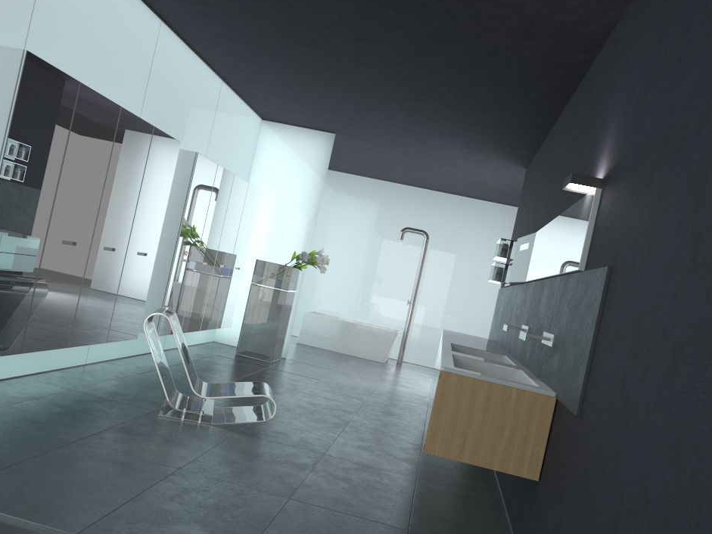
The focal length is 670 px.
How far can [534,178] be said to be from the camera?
888 cm

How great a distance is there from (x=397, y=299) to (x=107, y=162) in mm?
9257

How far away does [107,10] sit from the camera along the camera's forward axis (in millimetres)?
6225

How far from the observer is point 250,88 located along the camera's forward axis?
9373 mm

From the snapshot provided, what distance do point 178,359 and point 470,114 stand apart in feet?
15.9

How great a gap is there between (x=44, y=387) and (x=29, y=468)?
2.07 metres

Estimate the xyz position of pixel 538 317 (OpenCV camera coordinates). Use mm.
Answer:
(1531, 423, 5616)

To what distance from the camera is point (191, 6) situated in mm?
6650

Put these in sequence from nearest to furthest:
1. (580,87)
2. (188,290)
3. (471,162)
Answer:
(580,87) → (188,290) → (471,162)

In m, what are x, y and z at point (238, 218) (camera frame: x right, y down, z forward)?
(-1.71, -0.70, 9.84)

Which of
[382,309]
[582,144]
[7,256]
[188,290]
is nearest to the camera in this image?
[7,256]

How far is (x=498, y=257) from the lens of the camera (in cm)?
913

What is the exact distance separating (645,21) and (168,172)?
4962 mm

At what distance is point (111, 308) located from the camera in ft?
21.8

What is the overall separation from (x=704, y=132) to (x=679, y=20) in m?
1.04

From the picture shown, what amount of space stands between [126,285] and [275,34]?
298 centimetres

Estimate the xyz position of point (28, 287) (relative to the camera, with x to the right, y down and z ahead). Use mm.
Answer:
(-2559, 163, 5256)

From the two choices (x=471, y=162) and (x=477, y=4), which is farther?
(x=471, y=162)

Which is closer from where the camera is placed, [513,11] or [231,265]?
[513,11]

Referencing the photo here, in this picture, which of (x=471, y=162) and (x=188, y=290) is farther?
(x=471, y=162)

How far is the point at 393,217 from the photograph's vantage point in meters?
14.7

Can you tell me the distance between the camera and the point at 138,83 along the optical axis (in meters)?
7.04

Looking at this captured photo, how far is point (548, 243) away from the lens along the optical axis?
5819 millimetres
